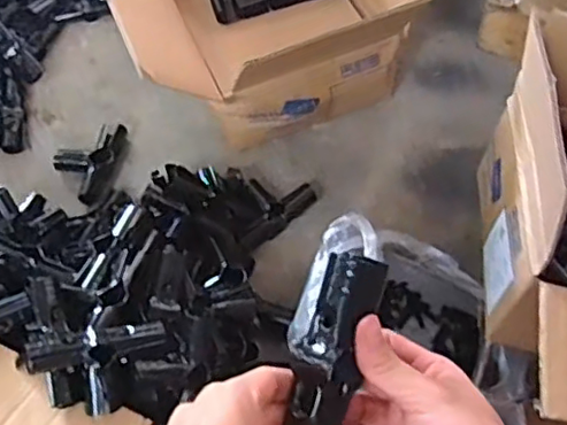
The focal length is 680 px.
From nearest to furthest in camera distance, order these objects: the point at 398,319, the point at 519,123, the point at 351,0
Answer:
the point at 519,123, the point at 398,319, the point at 351,0

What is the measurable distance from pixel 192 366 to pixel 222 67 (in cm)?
48.5

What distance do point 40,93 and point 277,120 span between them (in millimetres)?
398

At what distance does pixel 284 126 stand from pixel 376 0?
0.856 ft

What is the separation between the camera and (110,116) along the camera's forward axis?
3.572 feet

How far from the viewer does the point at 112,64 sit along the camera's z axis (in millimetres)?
1159

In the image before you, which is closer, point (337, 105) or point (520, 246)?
point (520, 246)

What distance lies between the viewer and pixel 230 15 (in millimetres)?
1071

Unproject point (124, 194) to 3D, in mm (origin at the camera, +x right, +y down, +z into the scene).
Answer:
(-224, -26, 977)

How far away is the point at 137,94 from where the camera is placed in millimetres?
1114

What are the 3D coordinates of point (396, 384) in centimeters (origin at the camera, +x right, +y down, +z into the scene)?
(6.3, 9.6, 38.3)

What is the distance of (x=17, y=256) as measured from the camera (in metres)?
0.82

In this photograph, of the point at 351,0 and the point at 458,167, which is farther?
the point at 351,0

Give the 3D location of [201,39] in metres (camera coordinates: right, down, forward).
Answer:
(-0.125, -0.266, 1.046)

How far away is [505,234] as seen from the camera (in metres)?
0.77

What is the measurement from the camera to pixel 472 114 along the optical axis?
43.22 inches

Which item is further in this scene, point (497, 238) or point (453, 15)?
point (453, 15)

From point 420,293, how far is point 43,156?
59.0cm

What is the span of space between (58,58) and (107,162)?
11.85 inches

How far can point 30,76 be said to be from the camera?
3.620ft

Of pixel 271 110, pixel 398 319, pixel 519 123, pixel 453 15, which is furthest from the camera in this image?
pixel 453 15

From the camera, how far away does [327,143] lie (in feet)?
3.48

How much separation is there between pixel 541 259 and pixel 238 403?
16.71 inches
